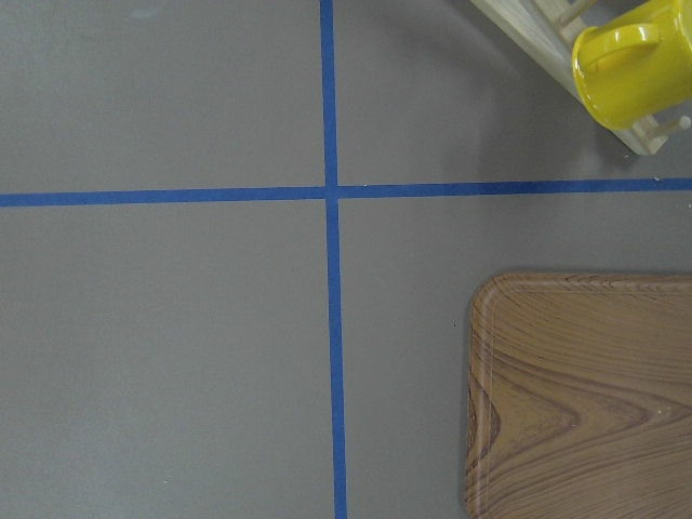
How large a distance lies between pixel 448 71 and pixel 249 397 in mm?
306

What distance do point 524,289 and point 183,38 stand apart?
331 mm

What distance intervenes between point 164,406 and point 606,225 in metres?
0.388

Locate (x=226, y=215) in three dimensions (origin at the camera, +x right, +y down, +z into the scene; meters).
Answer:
(-0.095, -0.037, 0.399)

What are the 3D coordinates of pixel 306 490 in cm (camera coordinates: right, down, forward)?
(-3.3, 18.9, 41.5)

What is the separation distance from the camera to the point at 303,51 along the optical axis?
0.393m

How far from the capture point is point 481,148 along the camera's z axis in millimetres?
403

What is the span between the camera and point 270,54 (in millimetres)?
393

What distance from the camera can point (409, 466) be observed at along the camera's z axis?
0.416 metres

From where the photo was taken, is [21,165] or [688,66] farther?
[21,165]

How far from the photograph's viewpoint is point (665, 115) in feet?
1.332

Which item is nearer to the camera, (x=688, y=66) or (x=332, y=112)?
(x=688, y=66)

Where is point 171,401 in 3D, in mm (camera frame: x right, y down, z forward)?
(-142, 114, 407)

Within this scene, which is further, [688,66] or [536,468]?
[536,468]

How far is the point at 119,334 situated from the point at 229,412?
108 millimetres

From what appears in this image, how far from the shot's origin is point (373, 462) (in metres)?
0.415

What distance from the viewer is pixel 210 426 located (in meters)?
0.409

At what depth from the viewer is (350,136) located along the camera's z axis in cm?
39.9

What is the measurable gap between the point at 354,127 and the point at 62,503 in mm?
388

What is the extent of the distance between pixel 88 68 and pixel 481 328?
14.52 inches

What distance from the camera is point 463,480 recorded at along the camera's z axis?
0.418 metres
